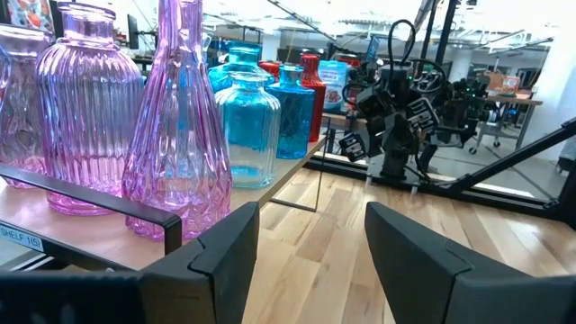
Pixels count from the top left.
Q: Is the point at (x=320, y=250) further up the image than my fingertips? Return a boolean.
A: False
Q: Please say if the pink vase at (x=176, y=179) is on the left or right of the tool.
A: left
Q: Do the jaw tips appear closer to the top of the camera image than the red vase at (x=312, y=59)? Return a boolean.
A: False
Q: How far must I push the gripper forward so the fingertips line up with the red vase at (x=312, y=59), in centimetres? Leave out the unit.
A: 35.2
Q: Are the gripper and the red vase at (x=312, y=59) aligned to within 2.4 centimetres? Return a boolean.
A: False
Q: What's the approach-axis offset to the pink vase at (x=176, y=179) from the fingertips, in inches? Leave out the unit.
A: 2.4
